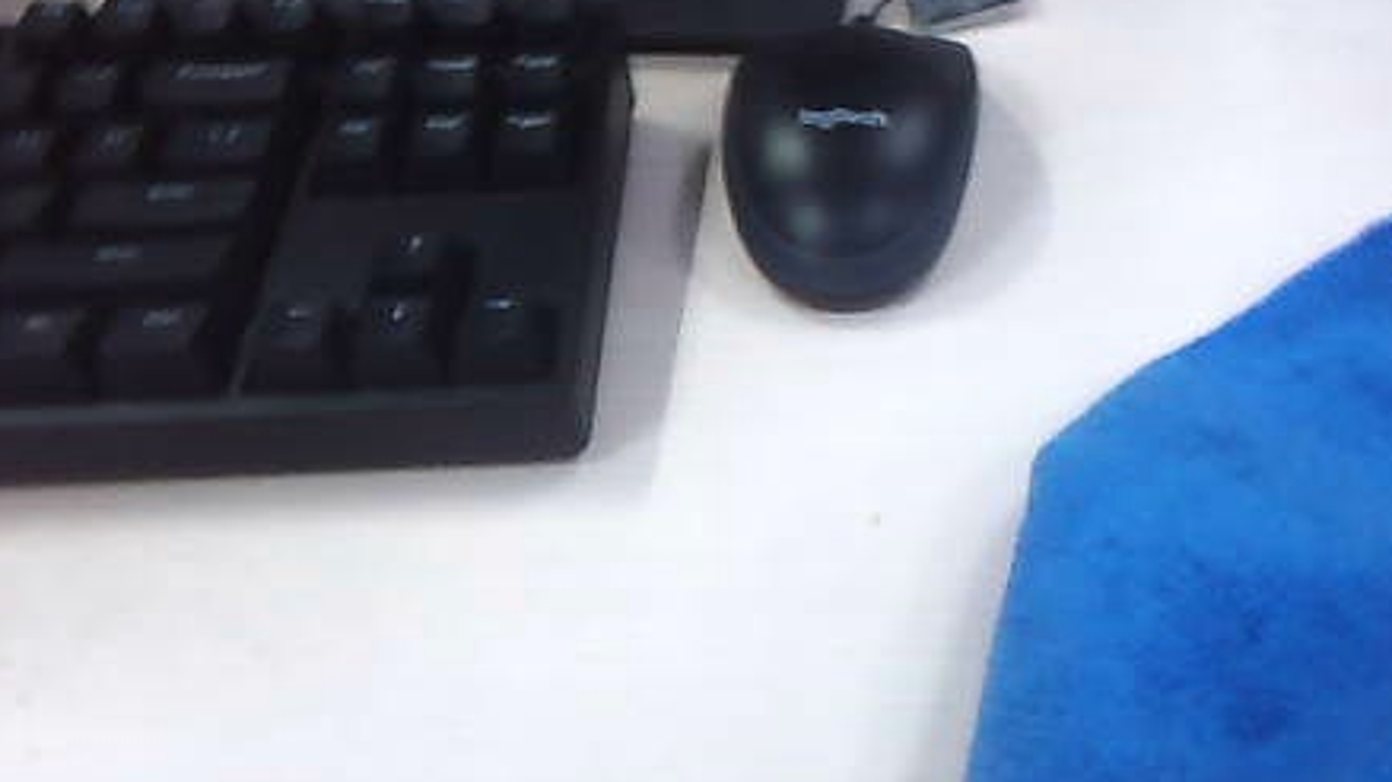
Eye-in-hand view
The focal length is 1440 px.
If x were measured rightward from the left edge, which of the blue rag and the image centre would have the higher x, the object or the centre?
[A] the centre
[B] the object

B

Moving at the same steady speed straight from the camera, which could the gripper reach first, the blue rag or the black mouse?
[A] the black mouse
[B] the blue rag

B

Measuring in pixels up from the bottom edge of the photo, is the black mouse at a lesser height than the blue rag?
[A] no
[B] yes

A

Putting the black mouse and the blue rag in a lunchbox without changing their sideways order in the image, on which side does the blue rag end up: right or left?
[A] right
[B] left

A

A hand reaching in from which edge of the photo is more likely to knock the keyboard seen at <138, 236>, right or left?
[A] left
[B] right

A

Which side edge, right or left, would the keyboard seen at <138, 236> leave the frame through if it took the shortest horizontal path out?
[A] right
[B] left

B

